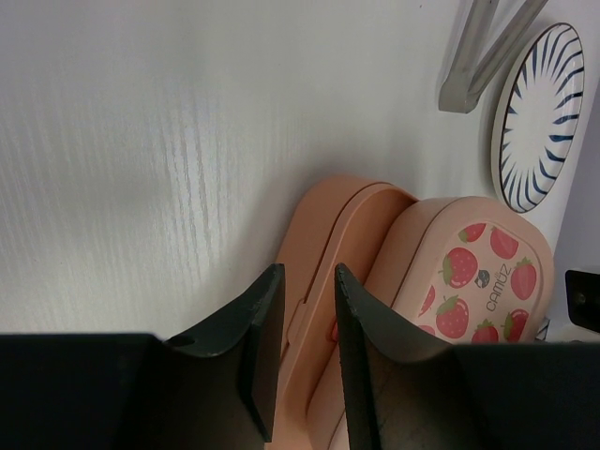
How far must the end effector move forward until its tips are level with the white plate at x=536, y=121? (in m)

0.285

What lateral offset separates the white plate from the gripper's fingertips? (in m) Positive means right.

0.266

